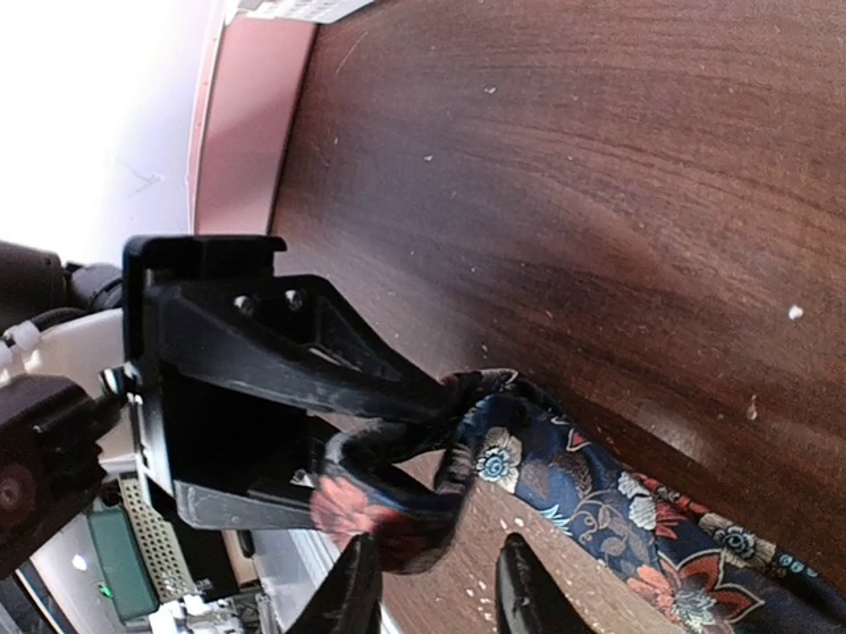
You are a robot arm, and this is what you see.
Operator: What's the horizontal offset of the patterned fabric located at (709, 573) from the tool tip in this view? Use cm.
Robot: That's 6.3 centimeters to the right.
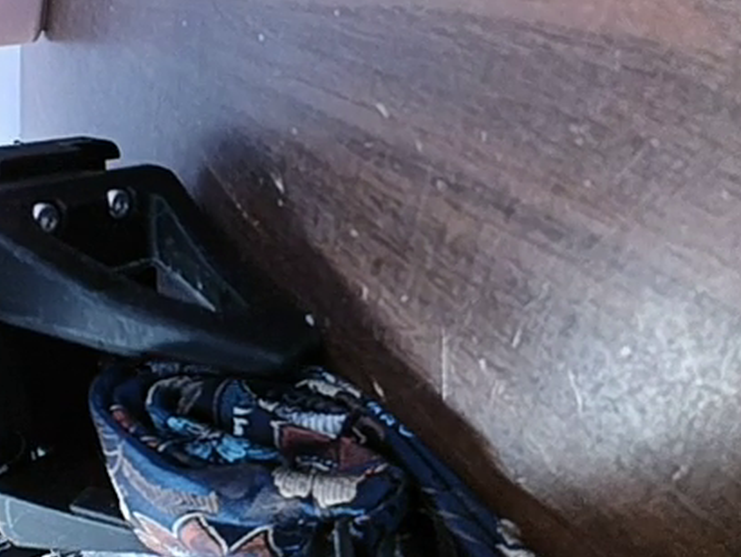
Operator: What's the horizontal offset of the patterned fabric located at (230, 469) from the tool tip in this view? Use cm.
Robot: That's 2.1 centimeters to the left.
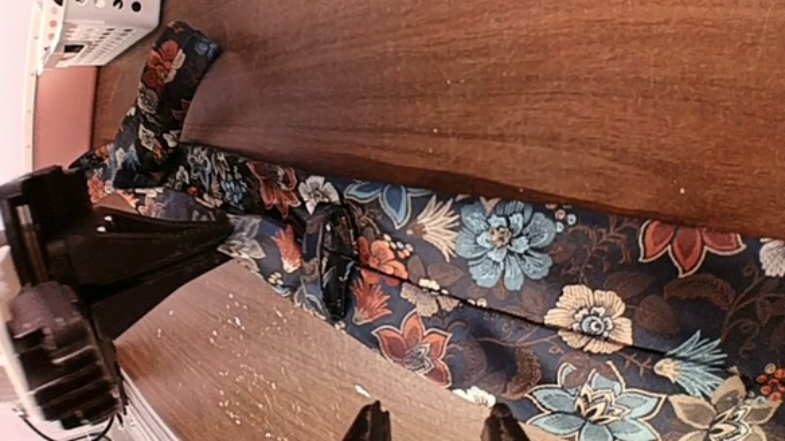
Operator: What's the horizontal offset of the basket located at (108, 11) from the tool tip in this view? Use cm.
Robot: That's 23.7 centimeters to the left.
